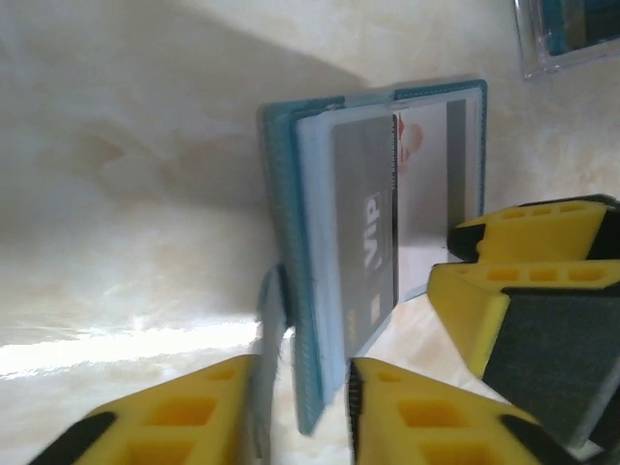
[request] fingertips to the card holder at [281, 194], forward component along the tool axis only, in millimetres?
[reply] 29 millimetres.
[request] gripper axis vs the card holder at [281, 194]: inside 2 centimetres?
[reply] No.
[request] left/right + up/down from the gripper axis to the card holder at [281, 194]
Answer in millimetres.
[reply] 7 millimetres left; 37 millimetres up.
